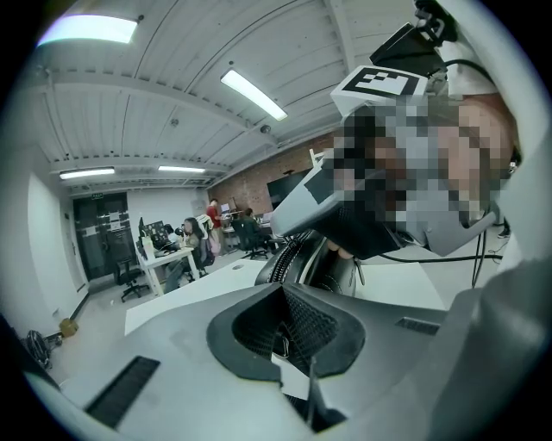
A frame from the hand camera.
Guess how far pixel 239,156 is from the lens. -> Around 365.2cm.
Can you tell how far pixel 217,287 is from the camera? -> Around 43.8cm.
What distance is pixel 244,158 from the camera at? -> About 388.9cm from the camera.
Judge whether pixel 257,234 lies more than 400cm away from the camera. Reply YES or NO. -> NO
